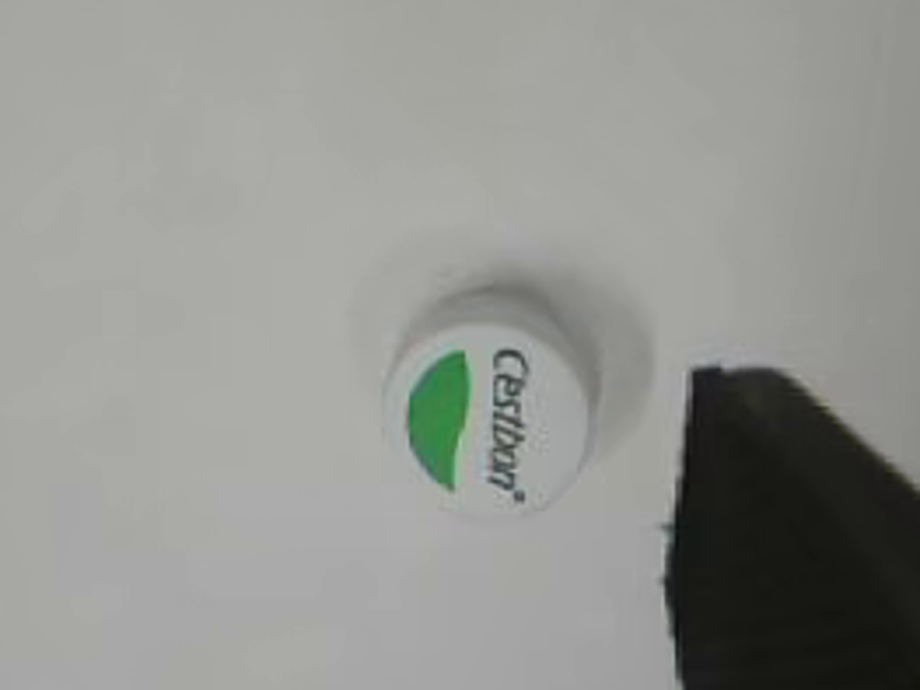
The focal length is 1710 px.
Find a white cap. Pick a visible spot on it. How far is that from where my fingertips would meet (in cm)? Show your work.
Where the fingertips would meet: at (318, 501), depth ≈ 12.1 cm
White cap: at (491, 397), depth ≈ 23.6 cm
Forward = object depth - fingertip depth = 23.6 - 12.1 = 11.5 cm
Right of the fingertips ≈ 2.3 cm
Down from the fingertips ≈ 1.0 cm
Straight-line distance = sqrt(forward^2 + right^2 + down^2) = sqrt(11.5^2 + 2.3^2 + 1.0^2) = 11.8 cm
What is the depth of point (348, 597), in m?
0.258
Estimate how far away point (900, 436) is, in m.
0.240
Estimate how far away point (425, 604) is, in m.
0.257
